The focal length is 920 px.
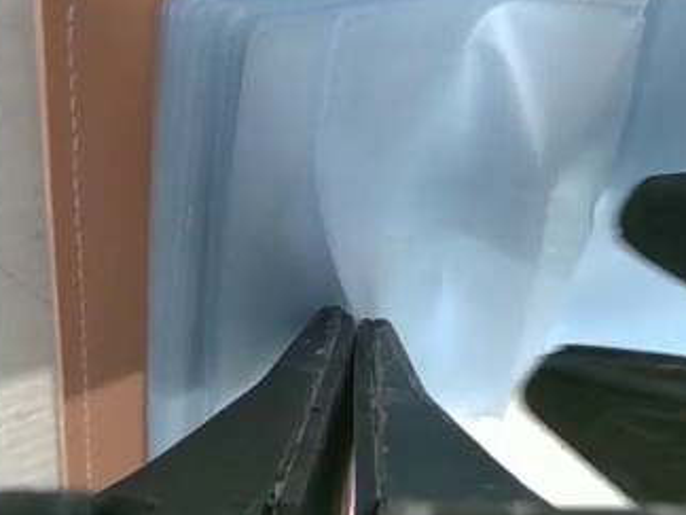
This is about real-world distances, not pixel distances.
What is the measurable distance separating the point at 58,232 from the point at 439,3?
6.2cm

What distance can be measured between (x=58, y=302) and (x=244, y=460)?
5.9 cm

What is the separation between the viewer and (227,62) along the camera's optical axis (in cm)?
12.1

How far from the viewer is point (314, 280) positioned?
0.476 feet

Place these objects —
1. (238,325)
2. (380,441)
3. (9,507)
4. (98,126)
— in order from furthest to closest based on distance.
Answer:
(238,325)
(98,126)
(380,441)
(9,507)

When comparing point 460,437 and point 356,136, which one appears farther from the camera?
point 356,136

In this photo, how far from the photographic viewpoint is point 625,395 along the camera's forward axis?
4.78 inches

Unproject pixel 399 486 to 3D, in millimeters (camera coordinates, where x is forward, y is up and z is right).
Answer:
(80, -20, 5)

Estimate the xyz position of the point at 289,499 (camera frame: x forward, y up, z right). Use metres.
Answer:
(0.077, -0.020, -0.004)

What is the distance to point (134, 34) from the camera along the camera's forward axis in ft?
0.384

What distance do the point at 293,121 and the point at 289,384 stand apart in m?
0.039

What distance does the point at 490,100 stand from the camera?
141 mm

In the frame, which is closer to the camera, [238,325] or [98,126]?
[98,126]

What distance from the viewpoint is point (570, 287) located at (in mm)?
174

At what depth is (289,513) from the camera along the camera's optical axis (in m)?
0.074

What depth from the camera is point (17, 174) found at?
0.402 feet

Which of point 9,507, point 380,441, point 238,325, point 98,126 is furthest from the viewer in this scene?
point 238,325

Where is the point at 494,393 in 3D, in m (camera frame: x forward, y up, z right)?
(0.175, -0.026, 0.029)

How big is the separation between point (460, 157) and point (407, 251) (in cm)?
1.8

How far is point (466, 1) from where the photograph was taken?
131 millimetres

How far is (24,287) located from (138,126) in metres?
0.030

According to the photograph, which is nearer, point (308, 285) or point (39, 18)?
point (39, 18)
